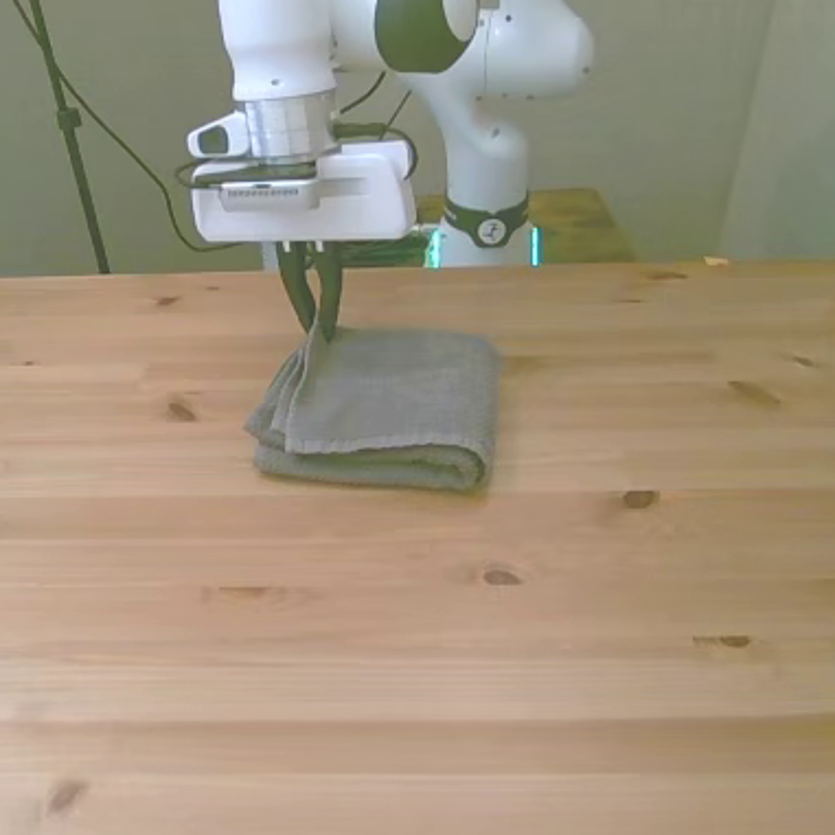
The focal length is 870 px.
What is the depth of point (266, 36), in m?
0.67
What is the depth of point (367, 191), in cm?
71.9
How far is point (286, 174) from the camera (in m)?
0.72
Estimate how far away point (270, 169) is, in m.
0.73
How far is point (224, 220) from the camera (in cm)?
77.4
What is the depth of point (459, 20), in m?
0.69
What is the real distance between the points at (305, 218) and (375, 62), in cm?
14.3
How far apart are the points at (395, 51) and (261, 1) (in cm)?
11.5
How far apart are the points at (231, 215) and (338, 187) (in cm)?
10.7
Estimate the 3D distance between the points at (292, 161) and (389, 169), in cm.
8.1
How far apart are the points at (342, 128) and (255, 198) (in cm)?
10.1
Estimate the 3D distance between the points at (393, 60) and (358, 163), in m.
0.09
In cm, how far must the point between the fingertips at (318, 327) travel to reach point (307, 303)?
2.5
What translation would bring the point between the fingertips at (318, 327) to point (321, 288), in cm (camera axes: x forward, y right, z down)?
-3.1, 0.3, -3.5
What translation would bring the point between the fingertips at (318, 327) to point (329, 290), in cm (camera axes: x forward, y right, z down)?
-3.3, 1.1, -3.3
